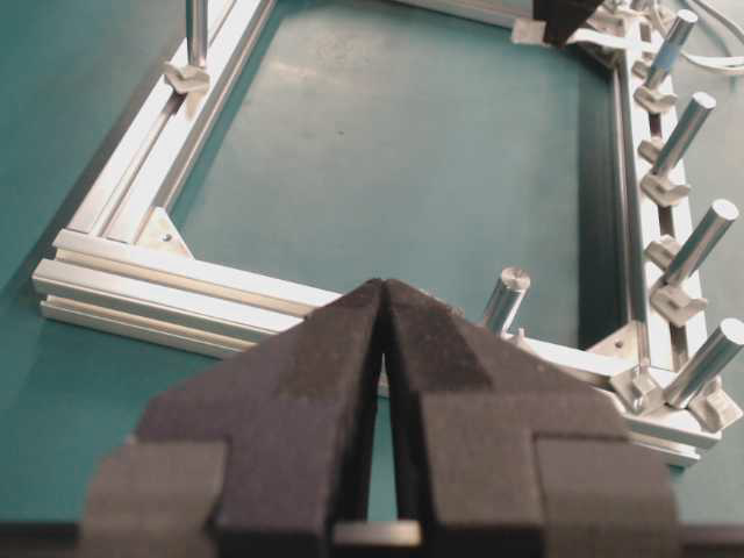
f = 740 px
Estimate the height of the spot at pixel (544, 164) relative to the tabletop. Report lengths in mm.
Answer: 0
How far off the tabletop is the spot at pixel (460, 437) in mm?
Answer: 227
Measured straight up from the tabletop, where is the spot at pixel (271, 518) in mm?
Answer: 227
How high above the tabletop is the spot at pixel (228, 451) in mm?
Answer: 224
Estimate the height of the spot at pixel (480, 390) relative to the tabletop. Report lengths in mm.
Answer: 225
